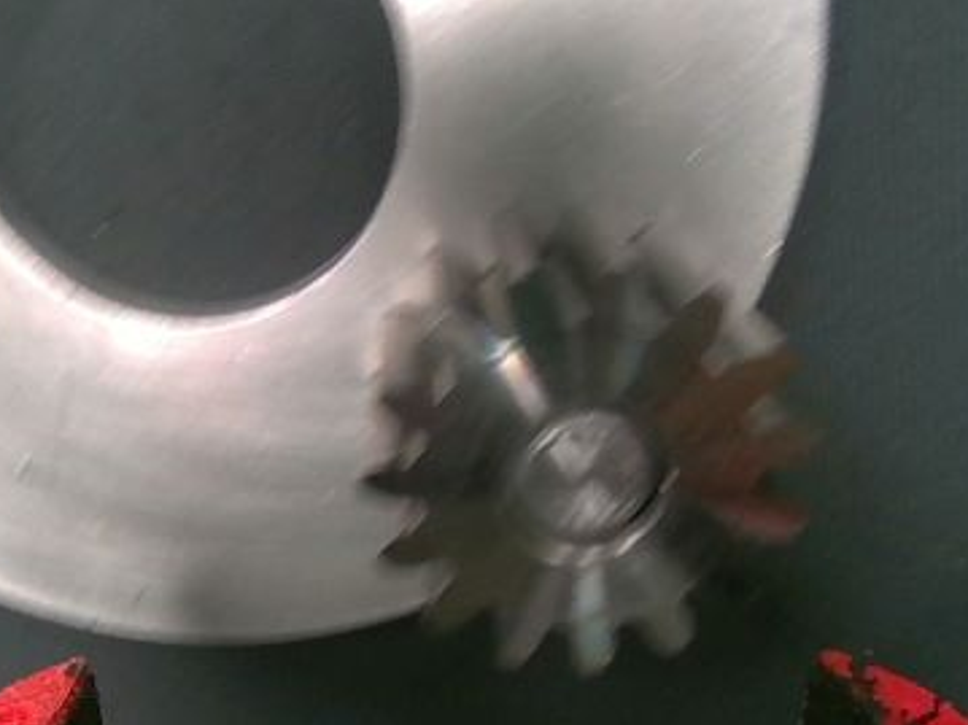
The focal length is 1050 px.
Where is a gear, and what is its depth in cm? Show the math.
Location: (586, 427)
Endpoints: (396, 434), (770, 490)
Size in the image = √((770 − 396)² + (490 − 434)²) = 378 px
Actual size ≈ 3.7 cm
Depth = focal length × actual size ÷ size in the image = 1050 × 3.7 ÷ 378 = 10.3 cm
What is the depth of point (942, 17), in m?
0.11
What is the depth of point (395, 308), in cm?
11.8
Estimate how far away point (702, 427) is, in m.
0.09
